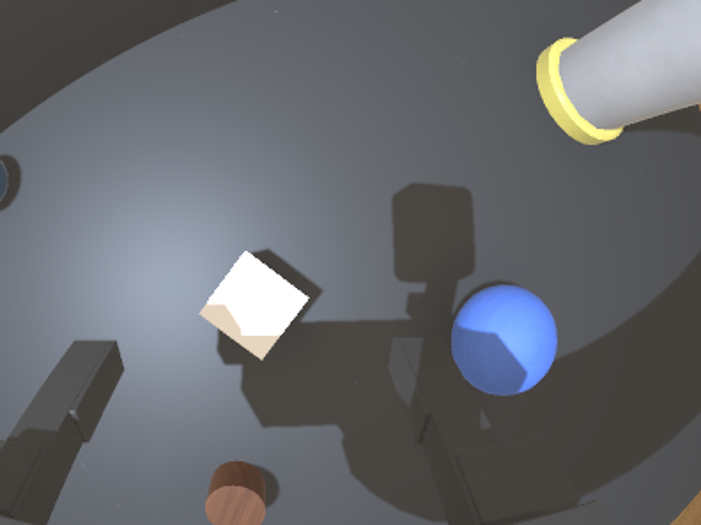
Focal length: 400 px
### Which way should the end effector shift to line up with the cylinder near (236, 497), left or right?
left

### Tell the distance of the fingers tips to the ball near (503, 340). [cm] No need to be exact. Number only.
14

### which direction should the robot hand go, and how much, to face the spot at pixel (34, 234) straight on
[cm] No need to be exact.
left by 16 / up by 0

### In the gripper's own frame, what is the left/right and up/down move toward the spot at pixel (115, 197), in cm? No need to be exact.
left by 10 / up by 2

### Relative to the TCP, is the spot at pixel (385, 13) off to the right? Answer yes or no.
yes

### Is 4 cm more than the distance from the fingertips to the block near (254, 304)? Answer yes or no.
no

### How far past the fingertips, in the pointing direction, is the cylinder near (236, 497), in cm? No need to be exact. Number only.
4

